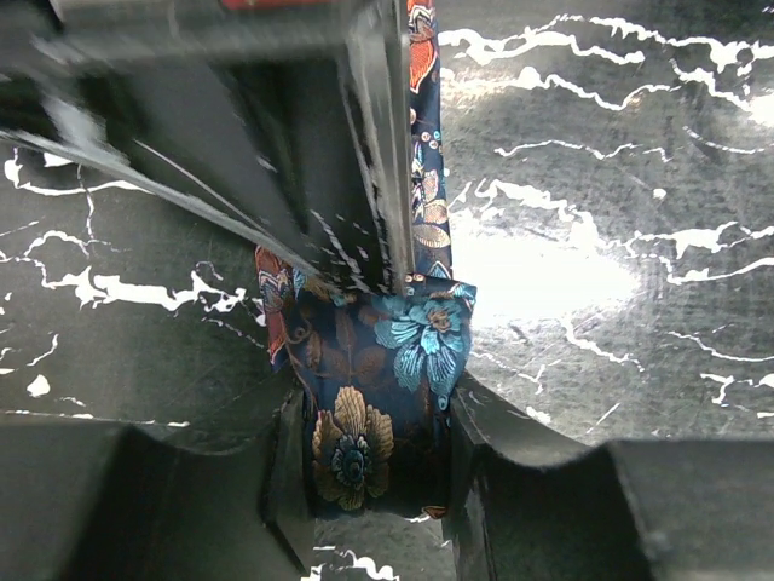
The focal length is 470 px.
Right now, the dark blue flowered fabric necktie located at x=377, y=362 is five centimetres from the gripper tips.
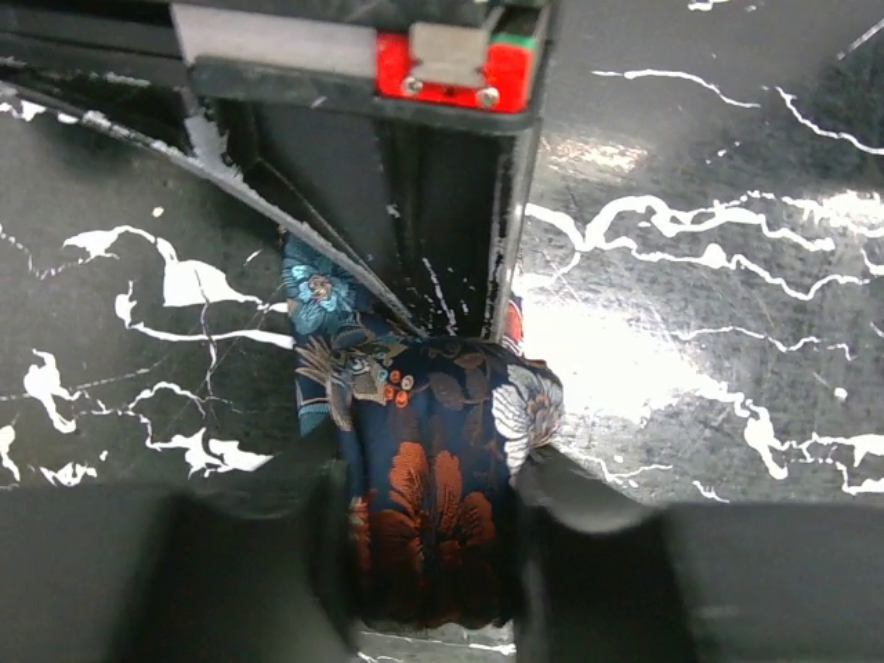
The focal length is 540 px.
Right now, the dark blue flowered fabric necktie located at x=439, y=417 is six centimetres from the gripper tips.
